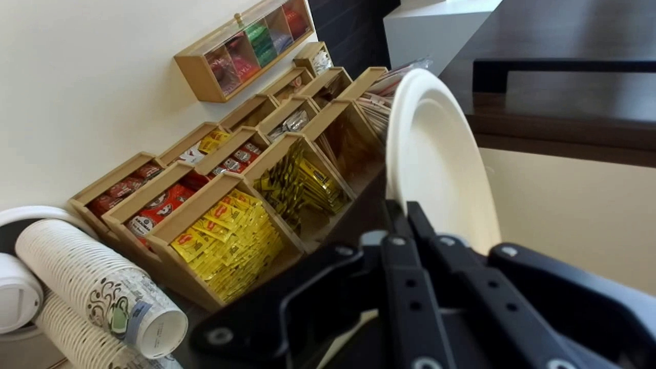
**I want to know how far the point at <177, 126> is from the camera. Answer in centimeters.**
83.9 cm

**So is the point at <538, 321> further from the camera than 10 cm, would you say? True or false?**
False

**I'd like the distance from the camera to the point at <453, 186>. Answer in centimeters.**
26.8 cm

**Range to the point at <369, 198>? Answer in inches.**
13.2 in

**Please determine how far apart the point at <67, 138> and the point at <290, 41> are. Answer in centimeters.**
55.6 cm

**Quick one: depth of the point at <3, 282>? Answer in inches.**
20.9 in

